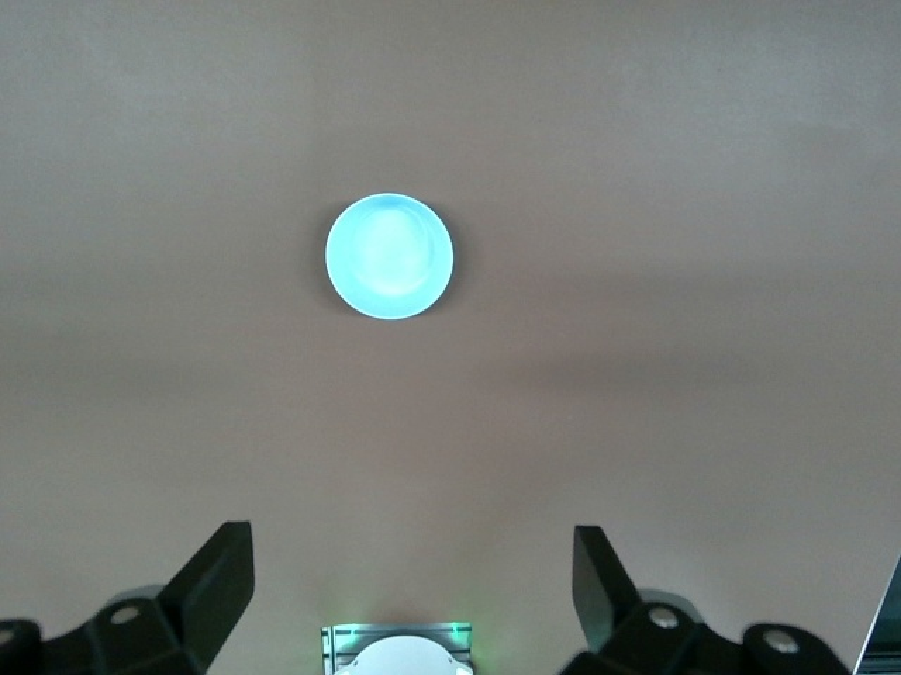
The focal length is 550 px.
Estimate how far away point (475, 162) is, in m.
0.534
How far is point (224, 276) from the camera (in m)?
0.551
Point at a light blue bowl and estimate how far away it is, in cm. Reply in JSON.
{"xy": [389, 249], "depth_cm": 55.4}
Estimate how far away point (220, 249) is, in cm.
54.3
